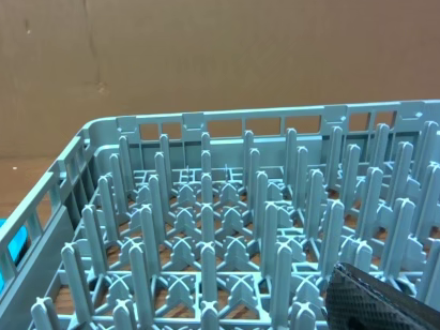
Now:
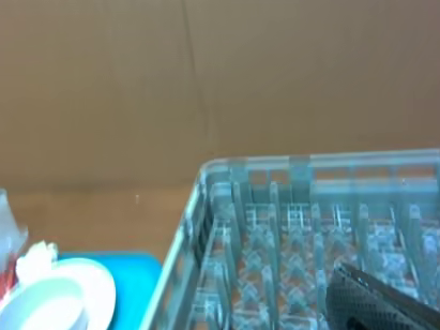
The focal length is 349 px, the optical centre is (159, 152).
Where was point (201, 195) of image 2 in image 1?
[82, 144]
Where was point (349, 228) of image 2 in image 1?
[240, 181]
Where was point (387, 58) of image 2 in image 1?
[278, 16]
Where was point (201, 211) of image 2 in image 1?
[81, 161]
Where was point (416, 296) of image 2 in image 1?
[304, 238]
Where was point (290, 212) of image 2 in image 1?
[182, 171]
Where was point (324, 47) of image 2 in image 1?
[220, 0]
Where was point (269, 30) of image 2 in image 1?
out of view
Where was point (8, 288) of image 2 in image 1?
out of view
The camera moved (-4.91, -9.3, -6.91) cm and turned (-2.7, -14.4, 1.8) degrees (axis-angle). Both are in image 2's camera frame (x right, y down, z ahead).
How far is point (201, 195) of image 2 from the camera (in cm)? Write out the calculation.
Match in image 1: (82, 144)
Lens distortion: small
Corrected for the turn = (82, 144) rotated by (2.7, 14.4, -1.8) degrees = (170, 129)
Parallax in y = 129 − 195 = -66 px
Pixels from centre = 129 − 152 = -23 px
Depth = (focal length × move down − pixels from centre × move ahead) ÷ parallax = (349 × (-9.3) − (-23) × (-6.91)) ÷ (-66) = (-3245.7 − 158.93) ÷ (-66) = -3404.63 ÷ (-66) = 51.6 cm
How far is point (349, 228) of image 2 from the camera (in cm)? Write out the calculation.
Match in image 1: (240, 181)
Lens distortion: small
Corrected for the turn = (240, 181) rotated by (2.7, 14.4, -1.8) degrees = (341, 162)
Parallax in y = 162 − 228 = -66 px
Pixels from centre = 162 − 152 = 10 px
Depth = (focal length × move down − pixels from centre × move ahead) ÷ parallax = (349 × (-9.3) − 10 × (-6.91)) ÷ (-66) = (-3245.7 − (-69.1)) ÷ (-66) = -3176.6 ÷ (-66) = 48.1 cm
